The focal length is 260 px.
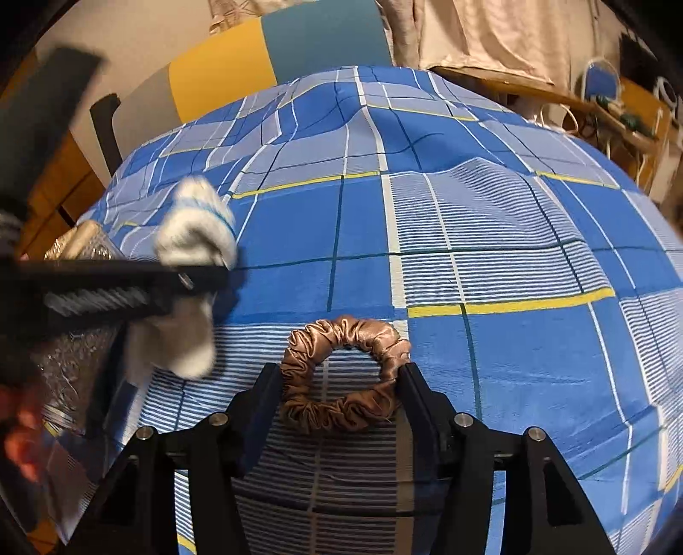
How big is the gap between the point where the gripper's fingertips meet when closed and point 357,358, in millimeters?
12

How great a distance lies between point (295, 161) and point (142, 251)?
0.218 metres

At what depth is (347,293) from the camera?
0.536 ft

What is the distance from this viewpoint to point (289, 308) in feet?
0.541

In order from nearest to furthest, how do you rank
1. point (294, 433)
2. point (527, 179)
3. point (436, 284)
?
point (294, 433) → point (436, 284) → point (527, 179)

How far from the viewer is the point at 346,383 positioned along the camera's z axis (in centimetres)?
12.9

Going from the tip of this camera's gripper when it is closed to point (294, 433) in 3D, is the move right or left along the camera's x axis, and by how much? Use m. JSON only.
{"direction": "left", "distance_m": 0.023}

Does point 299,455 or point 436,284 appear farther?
point 436,284

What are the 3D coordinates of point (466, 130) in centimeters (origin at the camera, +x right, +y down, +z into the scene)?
(16.4, -21.7, 25.9)

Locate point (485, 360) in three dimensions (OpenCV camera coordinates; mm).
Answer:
(76, 32, 119)

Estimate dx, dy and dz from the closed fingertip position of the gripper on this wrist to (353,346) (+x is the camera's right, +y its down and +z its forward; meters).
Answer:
(0.007, -0.011, 0.011)

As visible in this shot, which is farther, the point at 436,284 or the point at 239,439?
the point at 436,284

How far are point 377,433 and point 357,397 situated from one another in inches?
0.84

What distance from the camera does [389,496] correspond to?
0.090 meters

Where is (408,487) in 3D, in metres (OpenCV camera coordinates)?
(0.031, 0.083, 0.091)

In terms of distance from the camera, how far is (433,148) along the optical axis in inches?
8.93

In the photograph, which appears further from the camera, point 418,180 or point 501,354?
point 418,180

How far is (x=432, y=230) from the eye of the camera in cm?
17.9

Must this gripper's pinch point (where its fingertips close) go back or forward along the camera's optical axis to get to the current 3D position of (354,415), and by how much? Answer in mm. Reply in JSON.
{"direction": "back", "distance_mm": 20}

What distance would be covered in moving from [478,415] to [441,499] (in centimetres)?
4.4

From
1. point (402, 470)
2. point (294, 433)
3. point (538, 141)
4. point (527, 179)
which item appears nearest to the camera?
point (402, 470)

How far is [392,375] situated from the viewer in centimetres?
11.5

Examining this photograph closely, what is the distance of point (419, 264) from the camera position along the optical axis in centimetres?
16.4

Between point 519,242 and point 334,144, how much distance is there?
0.250m

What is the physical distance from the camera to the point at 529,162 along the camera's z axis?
8.25 inches

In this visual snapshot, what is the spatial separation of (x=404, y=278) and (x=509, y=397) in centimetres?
9.4

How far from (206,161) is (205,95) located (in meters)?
0.465
